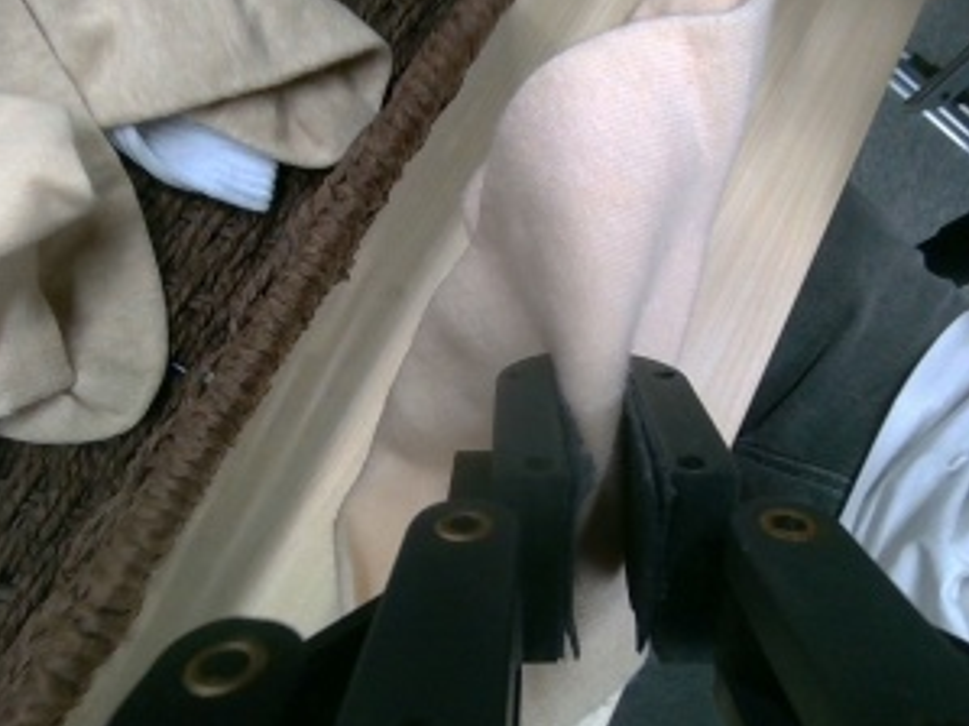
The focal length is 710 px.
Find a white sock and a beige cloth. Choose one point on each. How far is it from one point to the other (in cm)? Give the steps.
White sock: at (196, 160), depth: about 21.5 cm
Beige cloth: at (597, 186), depth: about 9.0 cm
Gap across the image: about 11.6 cm
Depth gap = 21.5 - 9.0 = 12.5 cm
Total distance = sqrt(gap across the image^2 + depth gap^2) = sqrt(11.6^2 + 12.5^2) = 17.1 cm
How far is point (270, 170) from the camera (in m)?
0.220
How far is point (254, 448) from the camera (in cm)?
22.8
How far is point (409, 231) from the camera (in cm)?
25.2
